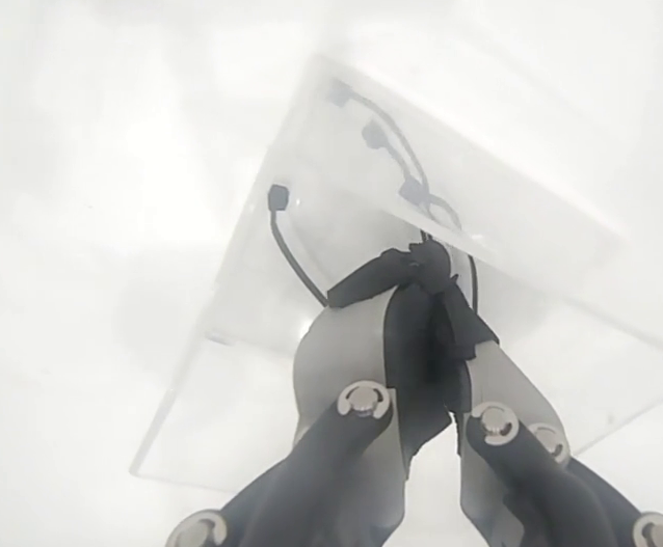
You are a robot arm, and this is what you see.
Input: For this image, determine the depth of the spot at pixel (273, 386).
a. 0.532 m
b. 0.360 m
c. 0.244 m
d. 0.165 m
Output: d
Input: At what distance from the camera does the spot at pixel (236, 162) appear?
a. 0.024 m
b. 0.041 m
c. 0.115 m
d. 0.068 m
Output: c
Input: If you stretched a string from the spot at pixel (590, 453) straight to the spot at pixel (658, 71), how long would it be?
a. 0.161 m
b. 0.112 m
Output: a
